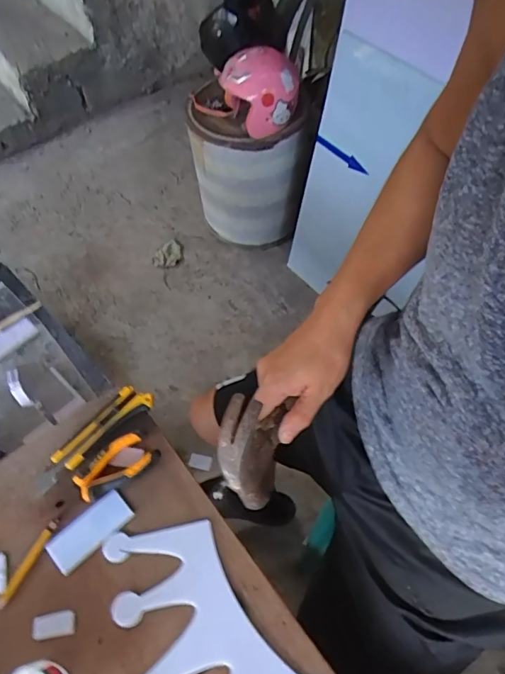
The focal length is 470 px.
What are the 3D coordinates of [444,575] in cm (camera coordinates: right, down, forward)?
(19.7, 24.5, 47.3)

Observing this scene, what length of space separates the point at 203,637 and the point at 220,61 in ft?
5.115

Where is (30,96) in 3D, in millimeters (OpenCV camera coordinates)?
(-897, -971, 1946)

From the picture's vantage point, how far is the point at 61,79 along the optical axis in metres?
2.024

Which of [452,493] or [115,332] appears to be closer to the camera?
[452,493]

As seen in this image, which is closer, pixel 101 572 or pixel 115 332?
pixel 101 572

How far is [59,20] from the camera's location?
1.945 m

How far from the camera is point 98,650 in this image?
468 millimetres

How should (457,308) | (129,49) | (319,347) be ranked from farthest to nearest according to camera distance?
(129,49)
(319,347)
(457,308)

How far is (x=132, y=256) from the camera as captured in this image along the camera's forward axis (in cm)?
177.9

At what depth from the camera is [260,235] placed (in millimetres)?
1727

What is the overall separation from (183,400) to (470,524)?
1126 mm

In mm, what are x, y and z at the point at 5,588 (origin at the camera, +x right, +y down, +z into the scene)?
(-262, 267, 500)

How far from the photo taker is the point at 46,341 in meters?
0.664

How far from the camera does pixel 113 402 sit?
594 mm

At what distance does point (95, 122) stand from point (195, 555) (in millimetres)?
2184

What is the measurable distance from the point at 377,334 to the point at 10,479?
18.73 inches

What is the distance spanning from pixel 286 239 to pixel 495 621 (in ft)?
4.818

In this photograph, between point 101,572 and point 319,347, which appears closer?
point 319,347

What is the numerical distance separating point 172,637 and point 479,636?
307 millimetres

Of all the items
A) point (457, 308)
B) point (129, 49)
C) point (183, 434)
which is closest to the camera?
point (457, 308)

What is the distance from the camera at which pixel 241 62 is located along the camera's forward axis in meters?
1.327

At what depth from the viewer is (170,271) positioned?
172.8 cm
